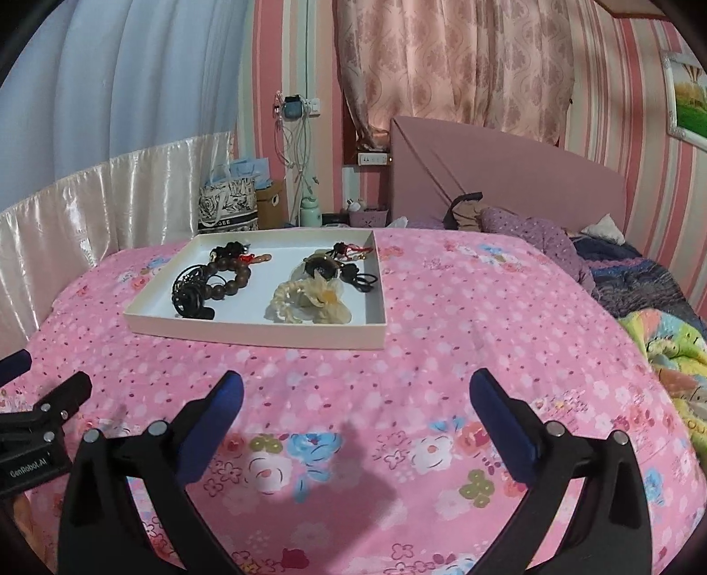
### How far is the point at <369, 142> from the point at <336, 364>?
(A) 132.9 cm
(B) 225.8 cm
A

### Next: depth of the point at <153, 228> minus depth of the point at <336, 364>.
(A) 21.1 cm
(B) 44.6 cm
B

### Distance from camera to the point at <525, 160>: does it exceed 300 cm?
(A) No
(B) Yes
A

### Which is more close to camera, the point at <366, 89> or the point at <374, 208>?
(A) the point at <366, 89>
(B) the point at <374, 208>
A

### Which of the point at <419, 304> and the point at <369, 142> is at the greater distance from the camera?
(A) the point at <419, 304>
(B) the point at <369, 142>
B

